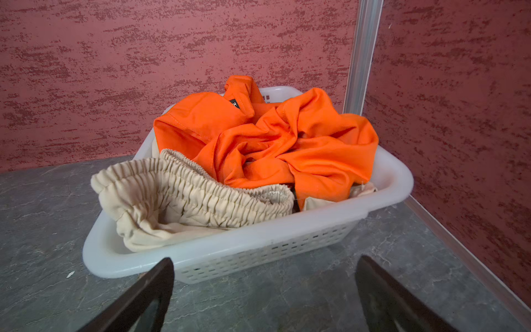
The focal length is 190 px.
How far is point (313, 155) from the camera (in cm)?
18.2
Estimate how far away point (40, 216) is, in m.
0.312
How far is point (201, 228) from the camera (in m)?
0.157
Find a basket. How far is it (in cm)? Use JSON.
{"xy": [213, 256], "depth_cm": 12.9}
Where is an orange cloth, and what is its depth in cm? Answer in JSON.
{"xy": [260, 144], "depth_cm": 22.3}
